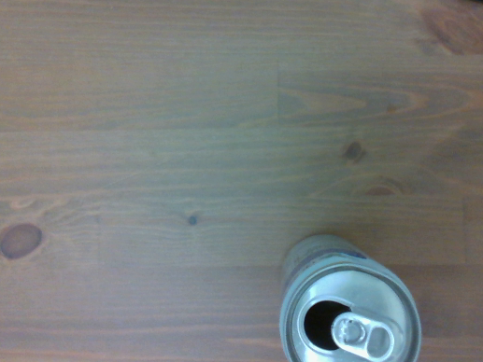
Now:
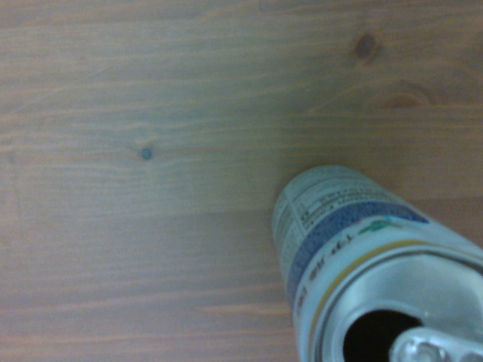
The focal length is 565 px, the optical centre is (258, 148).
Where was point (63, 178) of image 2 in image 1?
[132, 235]
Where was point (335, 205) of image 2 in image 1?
[314, 250]
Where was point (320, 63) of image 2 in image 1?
[320, 161]
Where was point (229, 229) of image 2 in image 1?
[249, 280]
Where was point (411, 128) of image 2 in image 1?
[387, 211]
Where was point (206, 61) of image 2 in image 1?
[239, 156]
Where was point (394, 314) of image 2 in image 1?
[335, 304]
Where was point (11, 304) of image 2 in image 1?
[86, 329]
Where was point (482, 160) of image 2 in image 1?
[441, 238]
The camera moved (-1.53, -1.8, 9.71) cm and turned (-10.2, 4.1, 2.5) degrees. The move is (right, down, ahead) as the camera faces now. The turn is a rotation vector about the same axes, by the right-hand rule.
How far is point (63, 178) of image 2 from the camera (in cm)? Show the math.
Same point in image 1: (132, 235)
Lens distortion: small
Corrected for the turn = (132, 235) rotated by (10.2, -4.1, -2.5) degrees = (92, 141)
Disparity in y = 141 - 178 = -37 px
Pixels from centre = 141 - 148 = -7 px
Depth = (focal length · move down - pixels from centre · move ahead) / disparity = (565 · (-1.8) - (-7) · 9.71) / (-37) = (-1017 - (-67.97)) / (-37) = -949.03 / (-37) = 25.6 cm
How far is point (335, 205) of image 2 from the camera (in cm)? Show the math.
Same point in image 1: (314, 250)
Lens distortion: small
Corrected for the turn = (314, 250) rotated by (10.2, -4.1, -2.5) degrees = (275, 146)
Disparity in x = 275 - 335 = -60 px
Pixels from centre = 275 - 258 = 17 px
Depth = (focal length · move right - pixels from centre · move ahead) / disparity = (565 · (-1.53) - 17 · 9.71) / (-60) = (-864.45 - 165.07) / (-60) = -1029.52 / (-60) = 17.2 cm
